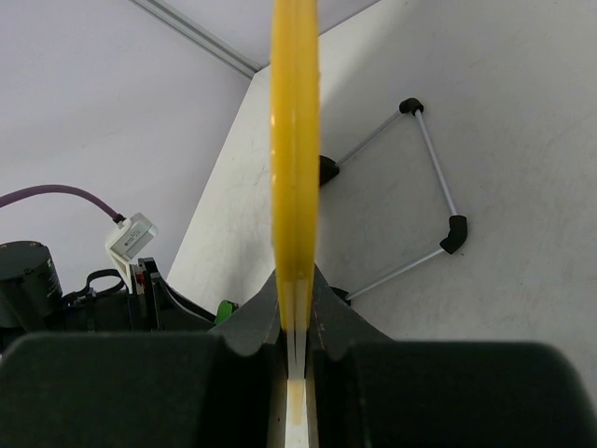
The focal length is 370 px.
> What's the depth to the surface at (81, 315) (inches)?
13.5 inches
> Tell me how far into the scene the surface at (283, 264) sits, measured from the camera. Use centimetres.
6.7 centimetres
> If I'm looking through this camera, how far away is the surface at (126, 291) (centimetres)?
36.2 centimetres
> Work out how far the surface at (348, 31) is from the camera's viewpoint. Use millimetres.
489 millimetres
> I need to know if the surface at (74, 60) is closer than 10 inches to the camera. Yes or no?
no
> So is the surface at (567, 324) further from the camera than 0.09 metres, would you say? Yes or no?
yes
